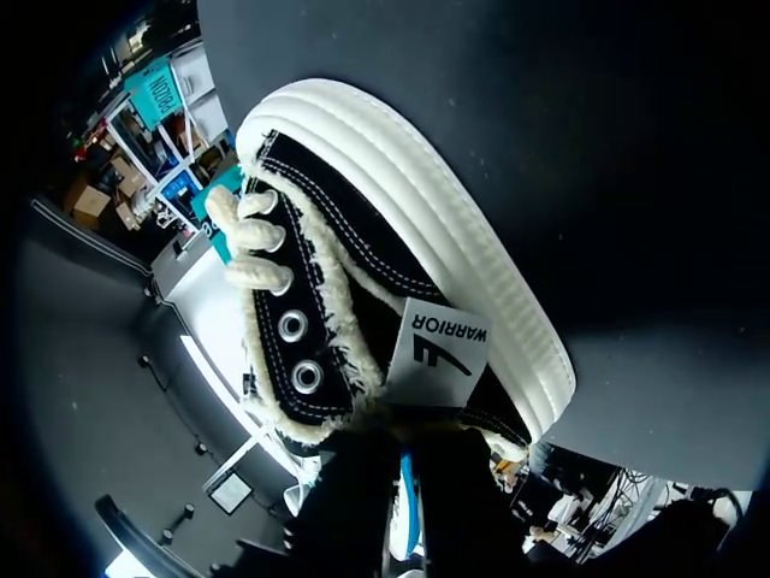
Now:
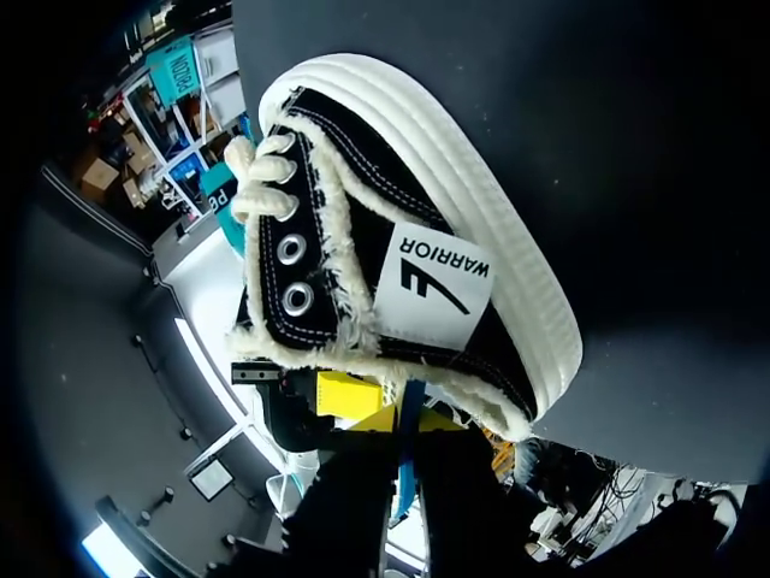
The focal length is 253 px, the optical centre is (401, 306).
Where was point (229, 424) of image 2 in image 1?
[244, 436]
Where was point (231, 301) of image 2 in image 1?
[235, 314]
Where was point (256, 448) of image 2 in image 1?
[273, 458]
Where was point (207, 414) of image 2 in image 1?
[221, 428]
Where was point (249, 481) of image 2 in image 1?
[268, 490]
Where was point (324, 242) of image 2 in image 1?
[327, 319]
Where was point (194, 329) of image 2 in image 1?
[200, 345]
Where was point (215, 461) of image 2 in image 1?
[233, 475]
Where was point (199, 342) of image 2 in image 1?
[206, 358]
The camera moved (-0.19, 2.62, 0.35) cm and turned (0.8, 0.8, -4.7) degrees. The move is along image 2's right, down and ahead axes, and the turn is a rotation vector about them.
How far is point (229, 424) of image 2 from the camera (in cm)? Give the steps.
Same point in image 1: (244, 436)
Lens distortion: too large to triangulate
Depth ~ 219.0 cm
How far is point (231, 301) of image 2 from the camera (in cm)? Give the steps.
Same point in image 1: (235, 314)
Lens distortion: too large to triangulate
Depth ~ 248.9 cm
